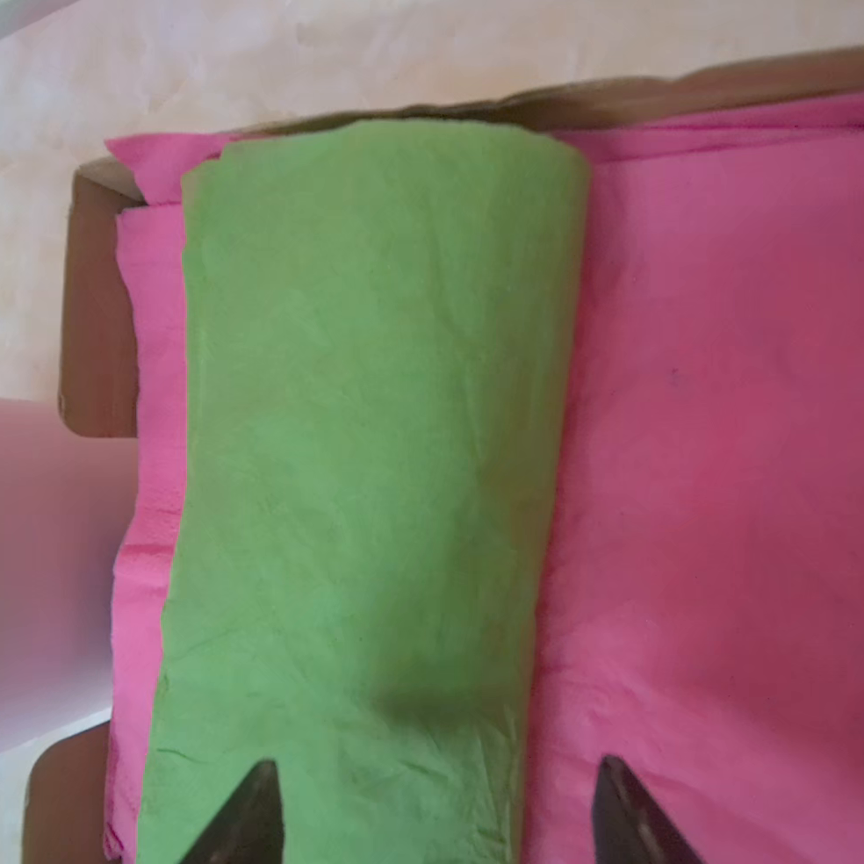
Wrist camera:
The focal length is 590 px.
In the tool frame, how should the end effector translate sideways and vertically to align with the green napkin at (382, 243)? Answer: The gripper should go 1.0 centimeters to the left and 7.3 centimeters up.
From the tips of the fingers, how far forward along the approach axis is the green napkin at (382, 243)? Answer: Close to 4.7 centimeters.
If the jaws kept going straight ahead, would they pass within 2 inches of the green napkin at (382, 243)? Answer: no
